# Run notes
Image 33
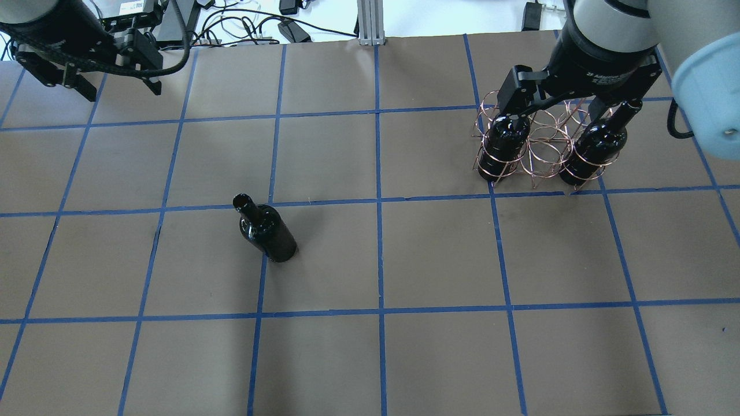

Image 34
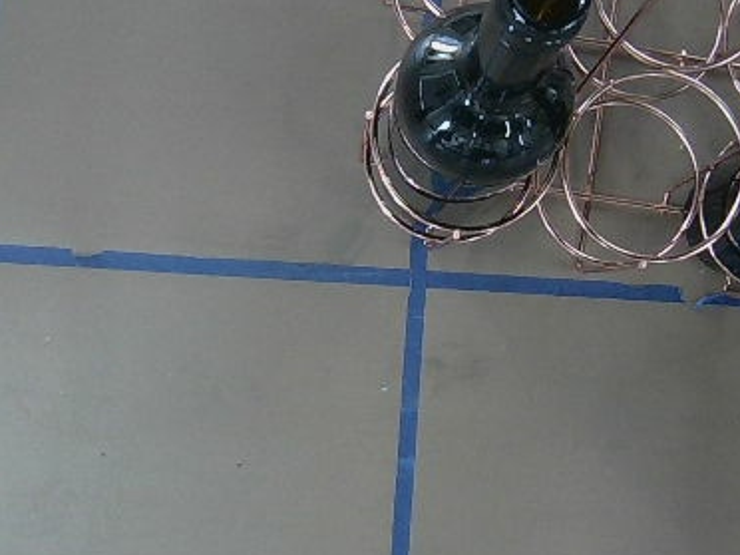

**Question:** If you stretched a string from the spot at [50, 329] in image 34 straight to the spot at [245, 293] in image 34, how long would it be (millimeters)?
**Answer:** approximately 107 millimetres

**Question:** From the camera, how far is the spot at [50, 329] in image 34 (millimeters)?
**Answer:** approximately 512 millimetres

